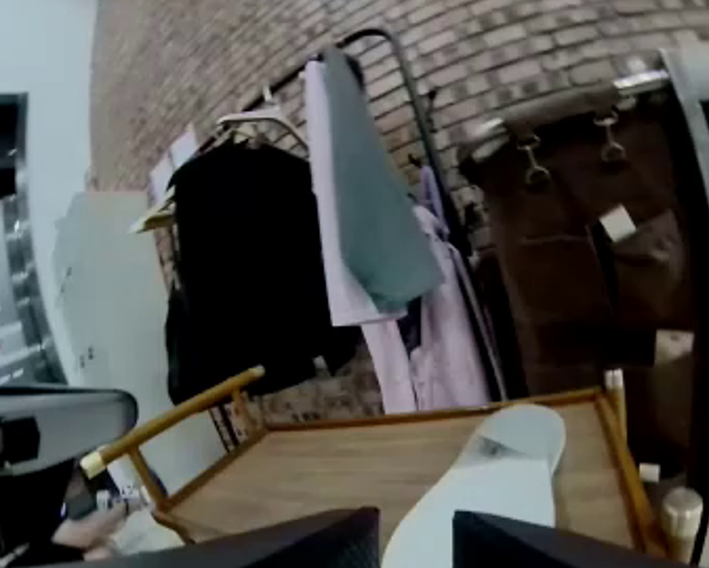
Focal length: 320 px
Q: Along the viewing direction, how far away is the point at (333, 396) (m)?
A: 1.215 m
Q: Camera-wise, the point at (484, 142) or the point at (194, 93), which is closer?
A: the point at (484, 142)
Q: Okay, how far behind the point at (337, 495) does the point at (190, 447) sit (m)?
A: 1.256 m
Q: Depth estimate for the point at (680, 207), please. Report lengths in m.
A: 0.282 m
